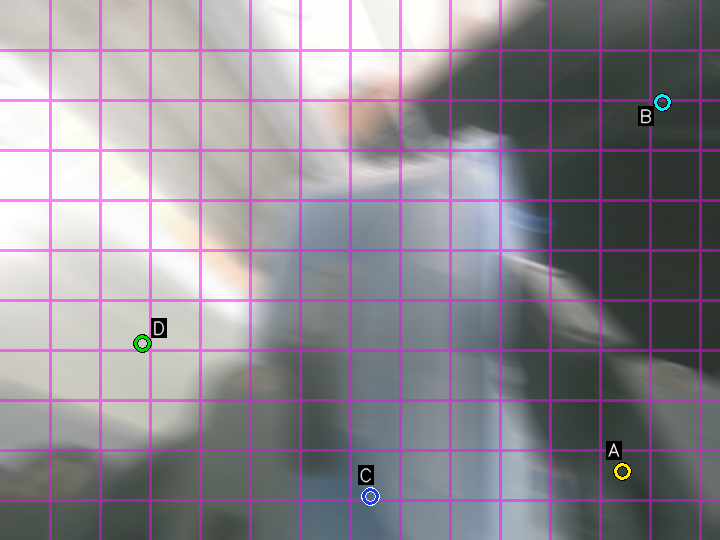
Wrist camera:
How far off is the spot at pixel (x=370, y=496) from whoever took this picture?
The spot at pixel (x=370, y=496) sits about 99 mm away.
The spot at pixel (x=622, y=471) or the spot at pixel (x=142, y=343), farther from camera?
That's the spot at pixel (x=142, y=343).
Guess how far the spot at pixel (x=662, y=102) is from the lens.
About 1485 mm.
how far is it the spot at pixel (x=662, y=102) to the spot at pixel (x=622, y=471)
Approximately 1777 mm.
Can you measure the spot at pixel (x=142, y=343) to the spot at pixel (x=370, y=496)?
Close to 276 mm.
